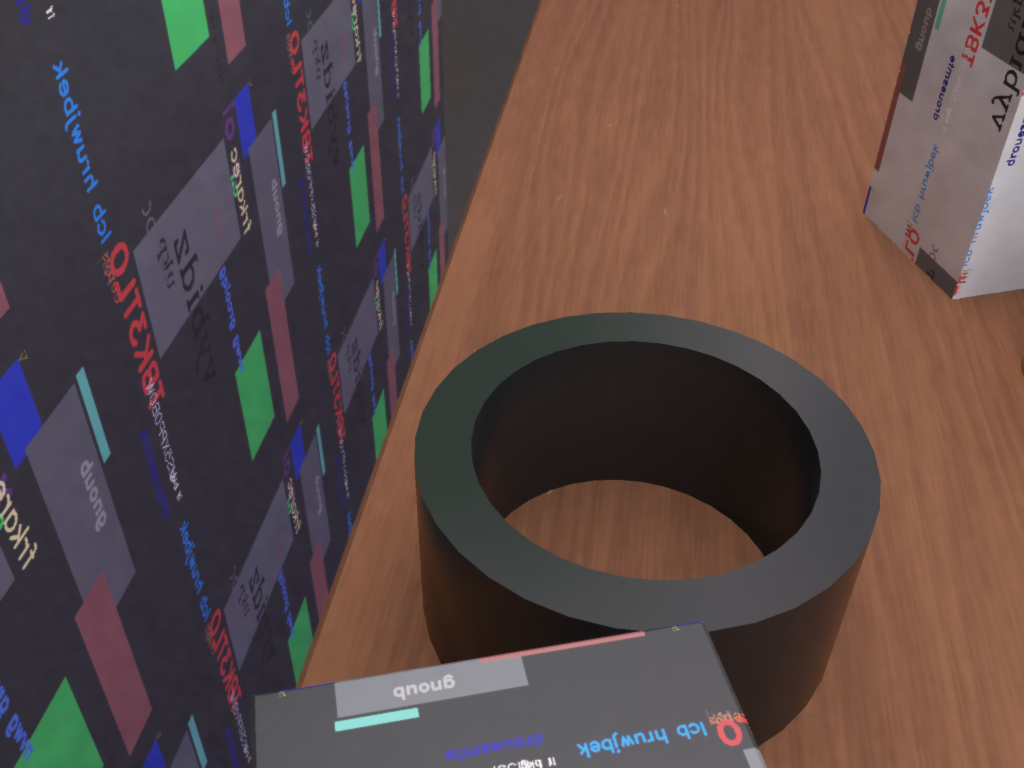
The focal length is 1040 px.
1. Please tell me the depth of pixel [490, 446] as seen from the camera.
9.9 in
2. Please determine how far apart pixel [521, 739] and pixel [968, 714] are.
5.5 in
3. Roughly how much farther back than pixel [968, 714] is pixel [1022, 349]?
4.1 in
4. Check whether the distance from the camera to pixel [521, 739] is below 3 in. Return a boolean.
false
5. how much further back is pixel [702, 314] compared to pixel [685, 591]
6.0 in
